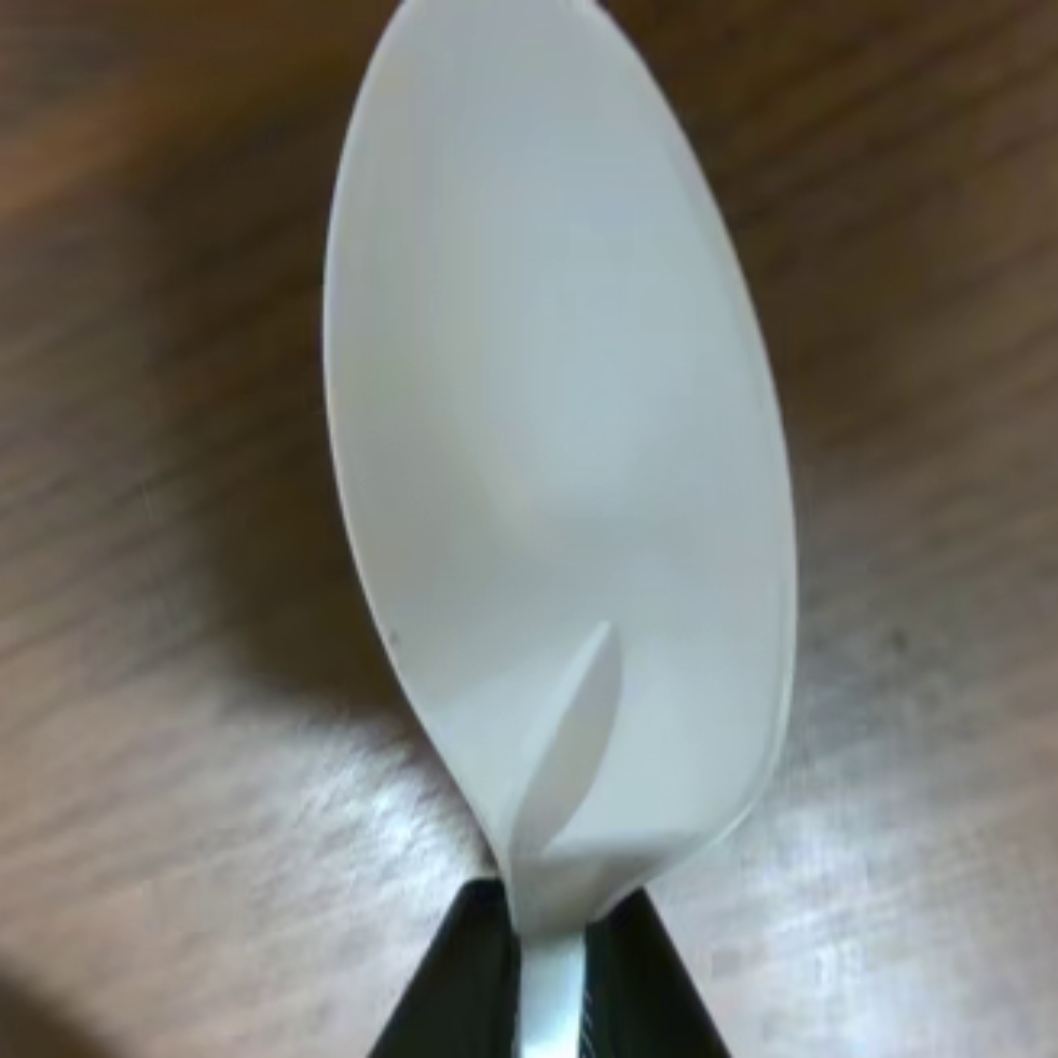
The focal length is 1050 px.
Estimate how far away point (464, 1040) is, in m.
0.07
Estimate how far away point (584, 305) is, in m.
0.08
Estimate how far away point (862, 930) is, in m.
0.11
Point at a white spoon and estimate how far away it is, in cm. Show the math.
Position in the image: (551, 409)
Endpoints: (374, 607), (791, 515)
Apparent size = √((791 - 374)² + (607 - 515)²) = 427 px
Real size ≈ 3.6 cm
Distance = focal length × real size / apparent size = 1050 × 3.6 / 427 = 8.9 cm
